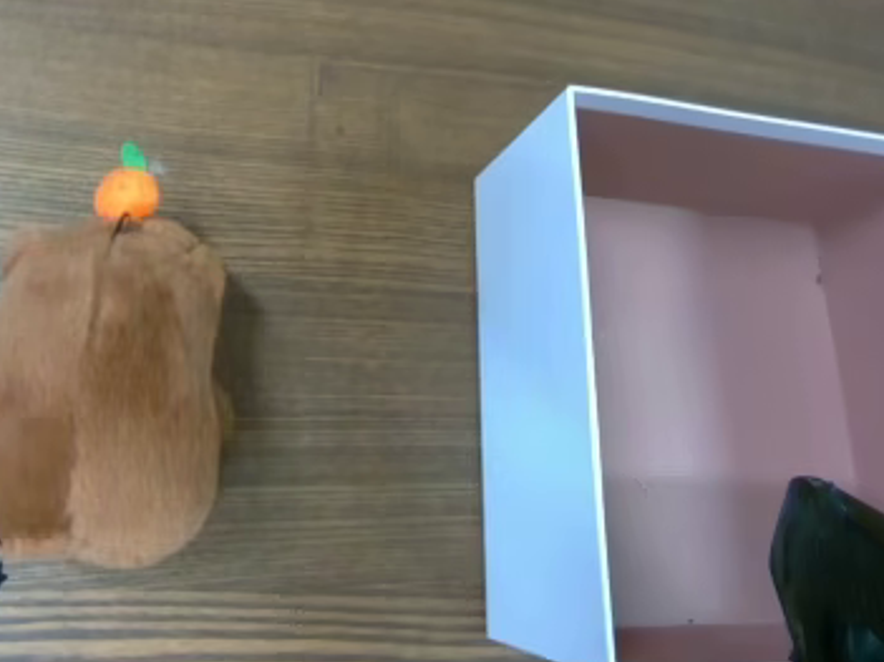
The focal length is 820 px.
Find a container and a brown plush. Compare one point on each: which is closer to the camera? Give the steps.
Container: pixel (751, 331), depth ≈ 38.7 cm
Brown plush: pixel (96, 403), depth ≈ 21.8 cm
Depths: 21.8 < 38.7
Answer: brown plush
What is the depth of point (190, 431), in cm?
23.7
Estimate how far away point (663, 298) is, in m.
0.379
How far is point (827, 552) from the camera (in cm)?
8.4
